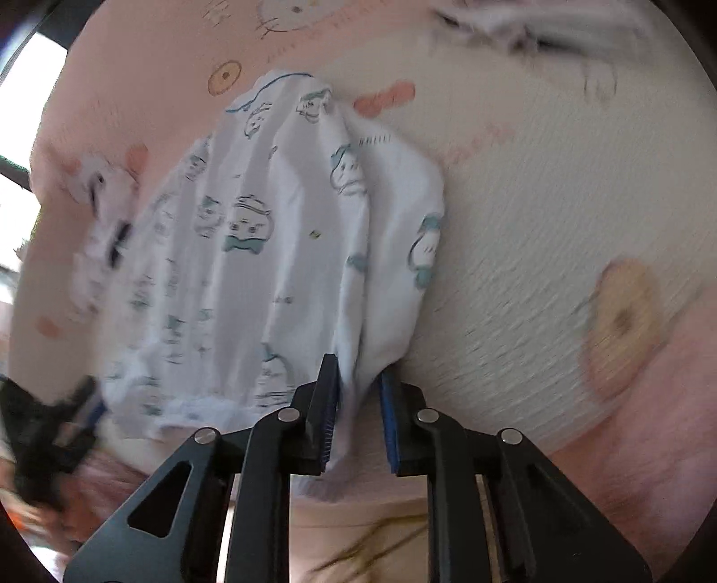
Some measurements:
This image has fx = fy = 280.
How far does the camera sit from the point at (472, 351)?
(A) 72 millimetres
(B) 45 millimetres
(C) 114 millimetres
C

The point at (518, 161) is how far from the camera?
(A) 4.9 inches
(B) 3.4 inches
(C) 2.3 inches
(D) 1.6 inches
A

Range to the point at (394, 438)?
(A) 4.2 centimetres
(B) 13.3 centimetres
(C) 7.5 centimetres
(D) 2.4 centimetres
C

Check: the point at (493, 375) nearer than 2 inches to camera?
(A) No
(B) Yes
A

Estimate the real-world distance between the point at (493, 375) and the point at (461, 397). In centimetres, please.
1.7 centimetres.

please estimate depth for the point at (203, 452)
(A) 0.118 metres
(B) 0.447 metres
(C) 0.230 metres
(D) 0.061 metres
D

